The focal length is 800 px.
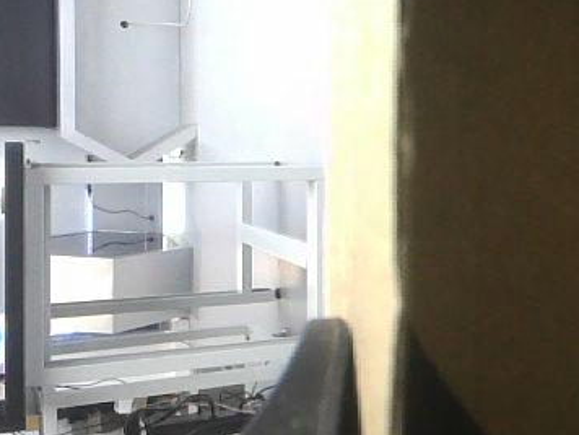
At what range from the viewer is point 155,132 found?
4666 mm

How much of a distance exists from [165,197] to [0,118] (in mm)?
1017

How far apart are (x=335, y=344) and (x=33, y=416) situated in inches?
95.24

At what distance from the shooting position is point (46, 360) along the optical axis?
2384 millimetres

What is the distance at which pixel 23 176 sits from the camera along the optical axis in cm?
210.8

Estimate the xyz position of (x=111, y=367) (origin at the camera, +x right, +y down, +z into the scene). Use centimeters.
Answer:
(-52.9, 44.5, 251.0)

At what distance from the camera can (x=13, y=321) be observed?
216.6 cm

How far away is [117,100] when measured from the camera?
182.05 inches

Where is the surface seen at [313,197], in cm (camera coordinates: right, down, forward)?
(7.5, -6.3, 256.4)

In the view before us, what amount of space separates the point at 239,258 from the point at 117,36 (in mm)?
1806

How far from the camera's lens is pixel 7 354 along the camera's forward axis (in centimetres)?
218.6

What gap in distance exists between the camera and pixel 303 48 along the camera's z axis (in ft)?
9.595

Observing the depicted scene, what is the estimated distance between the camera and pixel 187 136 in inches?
176.43

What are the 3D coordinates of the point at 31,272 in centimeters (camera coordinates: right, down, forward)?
(-67.1, 14.1, 219.2)

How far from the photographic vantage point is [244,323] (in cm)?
341.2
